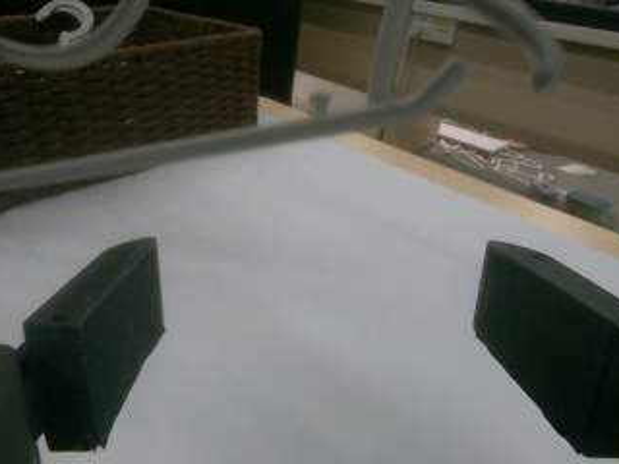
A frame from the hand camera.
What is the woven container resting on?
The basket is on the white tabletop.
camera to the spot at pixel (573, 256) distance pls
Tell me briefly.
The spot at pixel (573, 256) sits 38.4 centimeters from the camera.
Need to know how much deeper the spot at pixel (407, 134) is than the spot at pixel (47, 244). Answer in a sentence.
Along the optical axis, the spot at pixel (407, 134) is offset behind the spot at pixel (47, 244) by 173.1 centimeters.
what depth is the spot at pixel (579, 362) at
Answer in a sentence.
By my estimate, the spot at pixel (579, 362) is 7.3 centimeters from the camera.
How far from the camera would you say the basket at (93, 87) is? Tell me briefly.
The basket at (93, 87) is at a depth of 36.0 centimeters.
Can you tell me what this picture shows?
A robot gripper's two dark fingers are over a white tabletop, with a brown woven basket and a blurry light-coloured rack or hanger-like object in view.
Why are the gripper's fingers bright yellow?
They aren't yellow; they're dark, nearly black.
